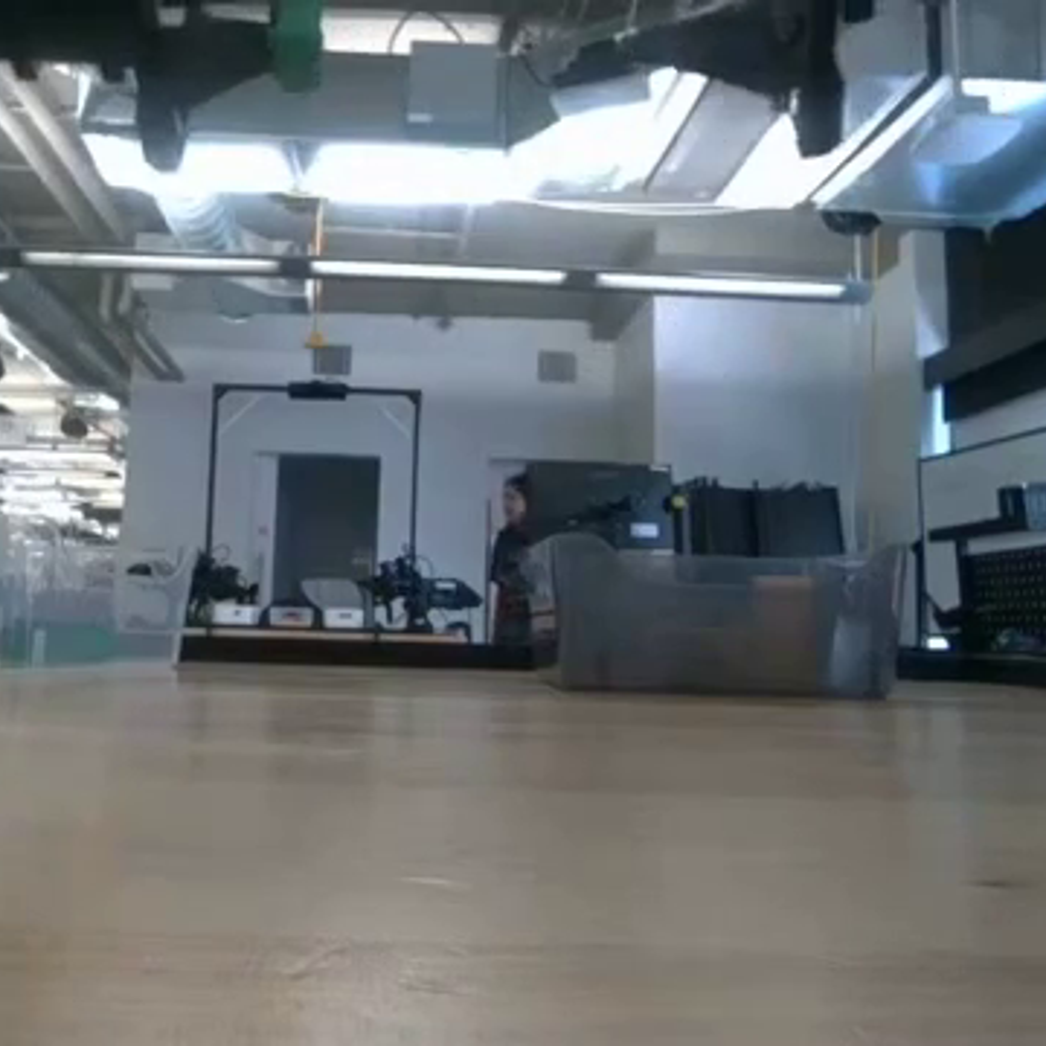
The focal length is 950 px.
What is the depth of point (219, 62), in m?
0.465
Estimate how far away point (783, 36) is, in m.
0.424
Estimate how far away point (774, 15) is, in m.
0.434
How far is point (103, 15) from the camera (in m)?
0.430
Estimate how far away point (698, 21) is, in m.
0.437
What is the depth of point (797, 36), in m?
0.424
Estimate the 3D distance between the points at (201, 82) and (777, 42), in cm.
27.0
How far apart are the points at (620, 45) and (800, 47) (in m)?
0.080
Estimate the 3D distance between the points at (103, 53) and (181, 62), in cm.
3.8
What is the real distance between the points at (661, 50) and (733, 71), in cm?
3.4
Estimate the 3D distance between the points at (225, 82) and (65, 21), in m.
0.078
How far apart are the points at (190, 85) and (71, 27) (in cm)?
5.9
